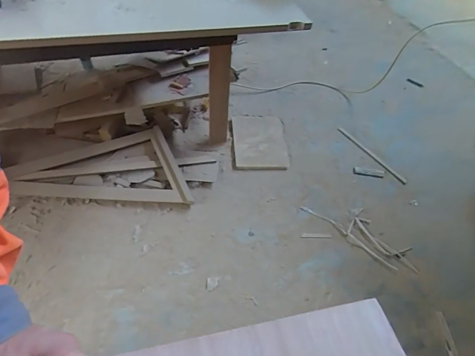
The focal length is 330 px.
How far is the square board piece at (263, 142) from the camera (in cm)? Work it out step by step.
Opposite edges: (233, 143), (286, 144)
Real span: about 27.9 cm
Span in the image = sqrt((286 - 233)^2 + (144 - 143)^2) = 53 px
Distance = focal length * real span / span in the image = 330 * 27.9 / 53 = 173.7 cm
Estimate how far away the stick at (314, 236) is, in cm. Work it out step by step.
Opposite edges: (300, 235), (331, 236)
Real span: about 13.0 cm
Span in the image = sqrt((331 - 300)^2 + (236 - 235)^2) = 31 px
Distance = focal length * real span / span in the image = 330 * 13.0 / 31 = 138.4 cm
